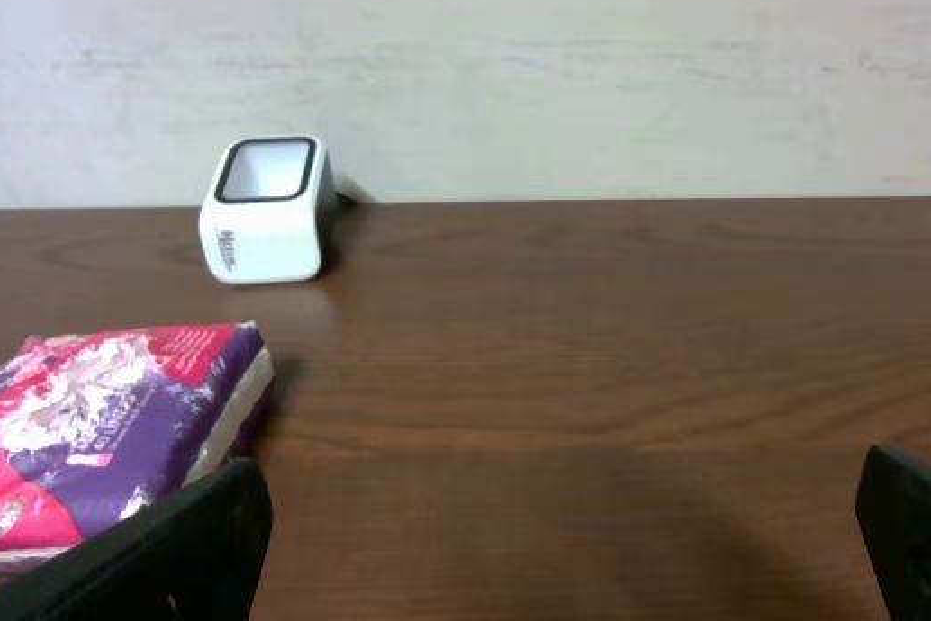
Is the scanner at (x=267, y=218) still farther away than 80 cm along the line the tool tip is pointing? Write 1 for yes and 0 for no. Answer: 0
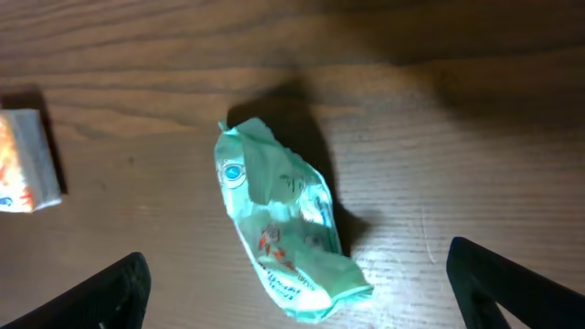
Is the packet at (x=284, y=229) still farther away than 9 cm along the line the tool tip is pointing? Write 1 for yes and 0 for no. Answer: 0
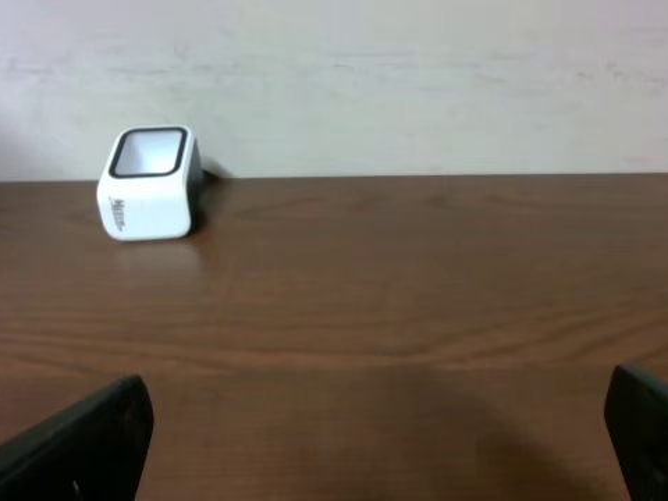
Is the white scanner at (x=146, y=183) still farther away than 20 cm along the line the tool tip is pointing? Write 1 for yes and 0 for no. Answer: 1
